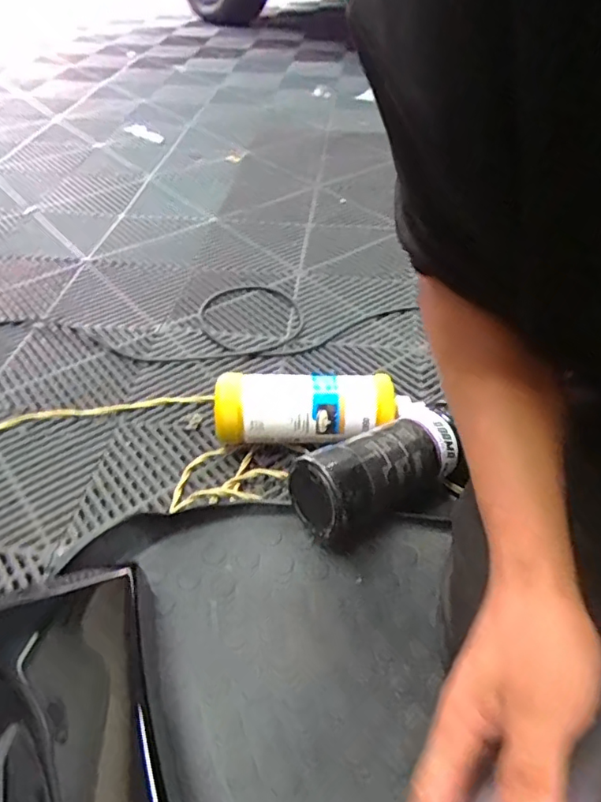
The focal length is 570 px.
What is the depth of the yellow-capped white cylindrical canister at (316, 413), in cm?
67.4
